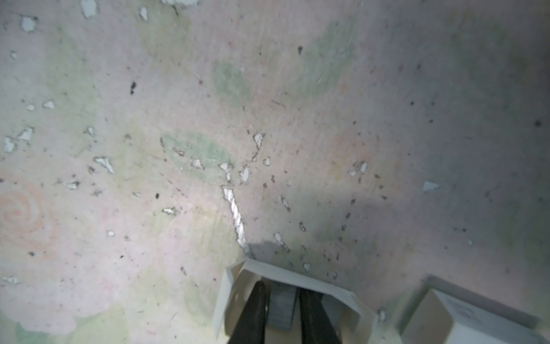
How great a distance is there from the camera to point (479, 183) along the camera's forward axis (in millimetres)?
82

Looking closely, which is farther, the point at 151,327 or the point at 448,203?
the point at 151,327

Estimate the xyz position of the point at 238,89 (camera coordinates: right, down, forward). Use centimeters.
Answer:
(-1.8, -3.6, 8.3)

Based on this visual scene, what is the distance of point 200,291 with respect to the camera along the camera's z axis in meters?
0.101

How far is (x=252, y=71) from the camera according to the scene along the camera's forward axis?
0.267ft

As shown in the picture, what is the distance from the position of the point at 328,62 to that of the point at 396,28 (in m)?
0.027

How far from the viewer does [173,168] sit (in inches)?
3.58

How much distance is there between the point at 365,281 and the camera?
93 millimetres

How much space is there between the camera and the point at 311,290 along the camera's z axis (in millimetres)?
88

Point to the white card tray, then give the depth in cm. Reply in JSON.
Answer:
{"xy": [297, 277], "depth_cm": 9.3}

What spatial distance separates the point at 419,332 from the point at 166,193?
0.132 metres

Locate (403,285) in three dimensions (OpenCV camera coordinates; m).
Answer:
(0.059, 0.047, 0.092)

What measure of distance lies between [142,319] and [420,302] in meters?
0.146

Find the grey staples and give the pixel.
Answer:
(281, 308)

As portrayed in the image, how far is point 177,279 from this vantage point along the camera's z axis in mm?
101

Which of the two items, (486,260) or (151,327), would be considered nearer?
(486,260)

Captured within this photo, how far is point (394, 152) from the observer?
83 mm

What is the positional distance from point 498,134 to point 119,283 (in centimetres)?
19.0

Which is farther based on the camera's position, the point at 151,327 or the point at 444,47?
the point at 151,327
